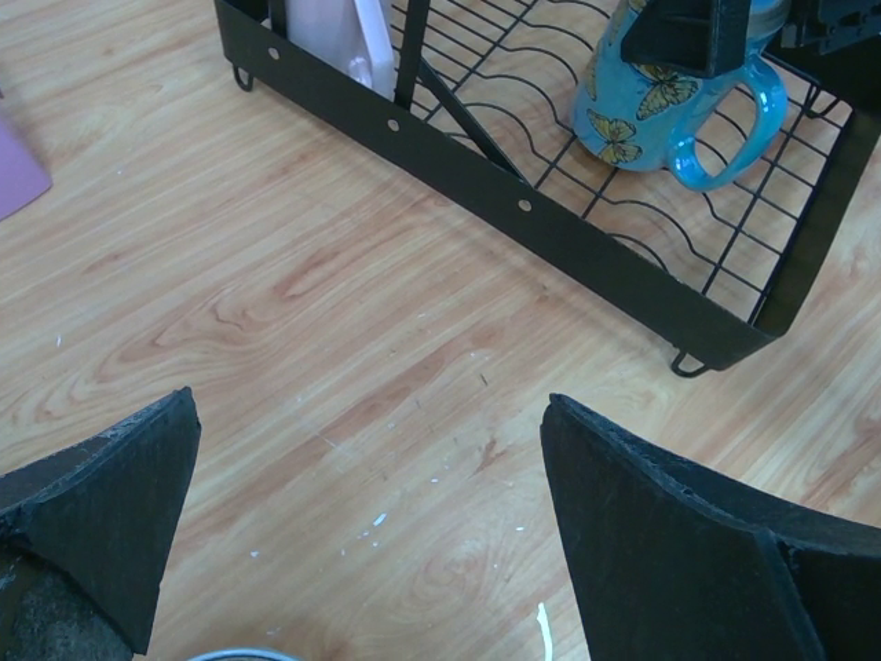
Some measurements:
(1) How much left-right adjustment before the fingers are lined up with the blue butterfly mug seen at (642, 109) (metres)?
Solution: 0.162 m to the right
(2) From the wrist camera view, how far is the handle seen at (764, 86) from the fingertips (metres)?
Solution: 0.312 m
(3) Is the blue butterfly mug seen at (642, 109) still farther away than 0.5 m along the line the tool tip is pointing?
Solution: No
